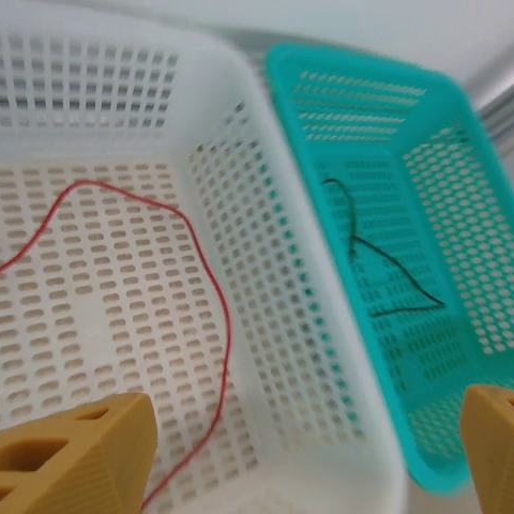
Query: Is the white basket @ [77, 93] less than 20 in from where the fingers end?
[1] No
[2] Yes
Result: 2
